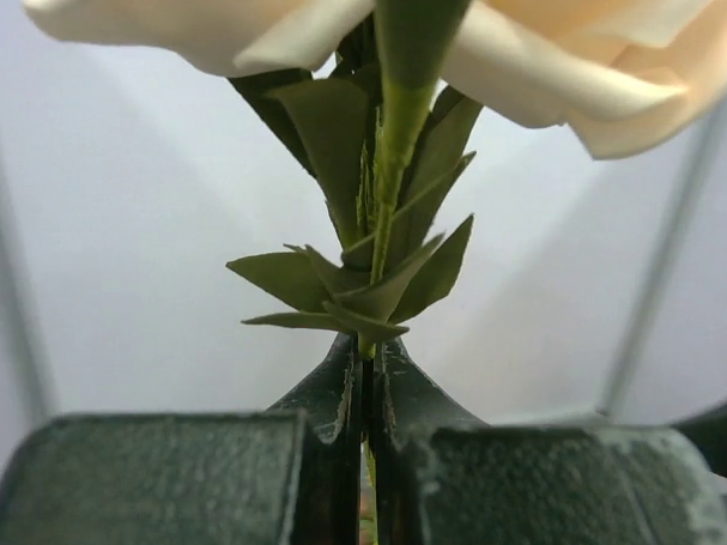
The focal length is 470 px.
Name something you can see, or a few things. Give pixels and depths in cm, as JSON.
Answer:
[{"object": "cream rose", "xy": [573, 67], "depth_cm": 7.2}]

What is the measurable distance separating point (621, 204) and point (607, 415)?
1.855ft

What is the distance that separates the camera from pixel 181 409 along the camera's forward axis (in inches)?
33.52

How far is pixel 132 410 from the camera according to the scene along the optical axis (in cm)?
82.8

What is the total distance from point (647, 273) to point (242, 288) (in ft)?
2.82

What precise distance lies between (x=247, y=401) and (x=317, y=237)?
34.5cm

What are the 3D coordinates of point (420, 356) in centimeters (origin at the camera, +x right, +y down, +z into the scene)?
(11.6, 16.9, 94.3)

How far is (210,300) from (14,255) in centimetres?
27.5

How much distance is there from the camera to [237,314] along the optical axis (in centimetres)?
80.6

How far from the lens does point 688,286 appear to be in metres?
0.96

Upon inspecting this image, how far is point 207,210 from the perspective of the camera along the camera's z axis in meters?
0.72

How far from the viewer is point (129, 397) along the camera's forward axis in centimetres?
81.7

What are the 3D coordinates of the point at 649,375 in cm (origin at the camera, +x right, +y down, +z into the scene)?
(66.3, 23.9, 105.9)

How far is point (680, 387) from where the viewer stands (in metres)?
0.98

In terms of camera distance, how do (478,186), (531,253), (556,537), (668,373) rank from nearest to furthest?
(556,537)
(478,186)
(531,253)
(668,373)

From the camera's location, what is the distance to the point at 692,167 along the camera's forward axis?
916mm

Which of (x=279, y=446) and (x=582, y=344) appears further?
(x=582, y=344)

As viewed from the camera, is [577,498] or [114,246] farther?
[114,246]
